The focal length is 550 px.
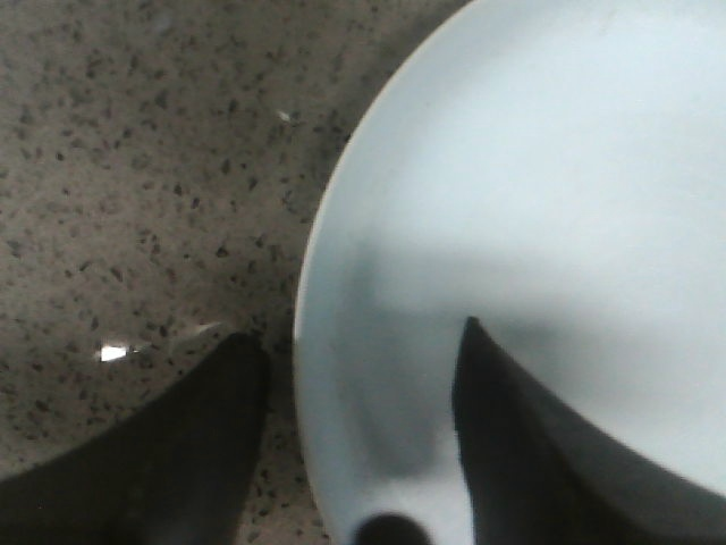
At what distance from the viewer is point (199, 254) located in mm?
135

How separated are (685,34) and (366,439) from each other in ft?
0.405

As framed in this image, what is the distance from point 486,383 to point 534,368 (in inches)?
1.69

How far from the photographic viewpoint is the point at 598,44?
0.133m

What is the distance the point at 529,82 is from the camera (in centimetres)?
13.3

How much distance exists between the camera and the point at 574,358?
0.143 metres

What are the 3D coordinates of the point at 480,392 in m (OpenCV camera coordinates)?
(0.022, 0.028, 0.108)

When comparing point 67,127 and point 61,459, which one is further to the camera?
point 67,127

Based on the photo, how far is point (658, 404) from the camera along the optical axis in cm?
14.6

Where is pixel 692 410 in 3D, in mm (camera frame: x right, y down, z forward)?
(86, 43, 147)

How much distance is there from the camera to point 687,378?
0.146 m

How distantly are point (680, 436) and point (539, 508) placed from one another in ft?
0.298

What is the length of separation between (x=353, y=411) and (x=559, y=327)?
5.6cm

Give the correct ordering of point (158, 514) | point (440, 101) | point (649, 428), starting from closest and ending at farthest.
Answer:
point (158, 514) < point (440, 101) < point (649, 428)

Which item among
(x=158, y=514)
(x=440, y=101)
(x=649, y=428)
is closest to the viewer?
(x=158, y=514)

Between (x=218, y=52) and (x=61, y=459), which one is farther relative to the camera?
(x=218, y=52)

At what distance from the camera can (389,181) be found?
0.129 meters

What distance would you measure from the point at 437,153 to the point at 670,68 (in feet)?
0.204

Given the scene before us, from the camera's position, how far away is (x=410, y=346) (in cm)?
13.8

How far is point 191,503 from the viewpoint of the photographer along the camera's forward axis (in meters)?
0.081

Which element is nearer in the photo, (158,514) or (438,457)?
(158,514)

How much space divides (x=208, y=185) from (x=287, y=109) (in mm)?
27

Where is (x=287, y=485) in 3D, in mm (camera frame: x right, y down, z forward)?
(-19, 59, 138)
